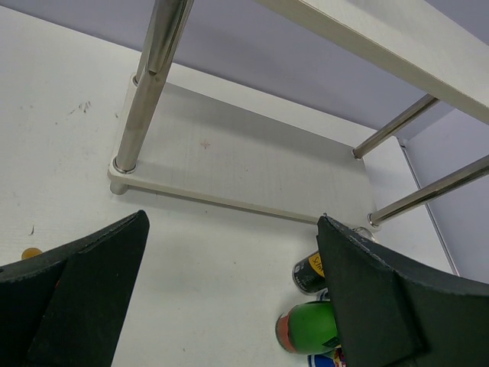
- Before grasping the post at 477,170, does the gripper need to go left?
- No
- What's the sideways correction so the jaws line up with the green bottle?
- 89 mm right
